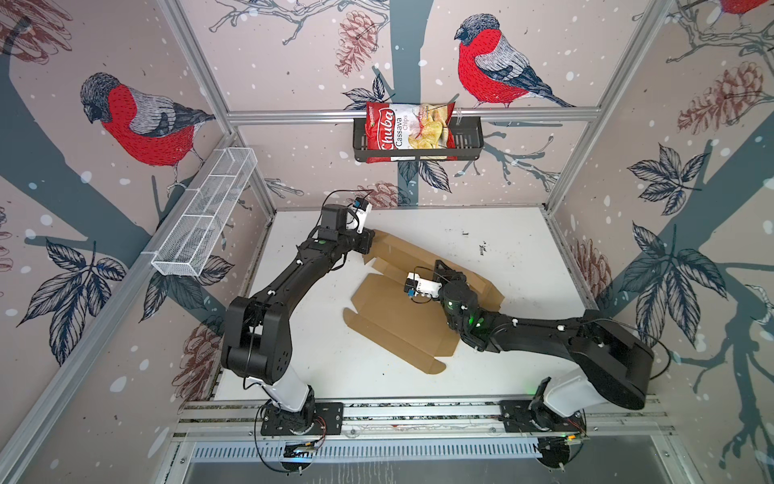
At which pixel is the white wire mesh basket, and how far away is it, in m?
(188, 250), 0.710 m
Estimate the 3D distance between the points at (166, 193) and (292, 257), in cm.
43.9
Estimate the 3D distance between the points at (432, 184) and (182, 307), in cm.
92.6
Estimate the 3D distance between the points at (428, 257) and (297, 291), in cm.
42.1
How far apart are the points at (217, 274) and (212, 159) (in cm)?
35.2
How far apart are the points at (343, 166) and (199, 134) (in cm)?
46.0
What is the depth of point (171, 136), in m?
0.751
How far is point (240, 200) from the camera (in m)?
1.060
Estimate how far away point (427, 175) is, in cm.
117.1
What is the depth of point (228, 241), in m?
0.993
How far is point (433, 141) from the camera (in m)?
0.892
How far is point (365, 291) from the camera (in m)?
0.979
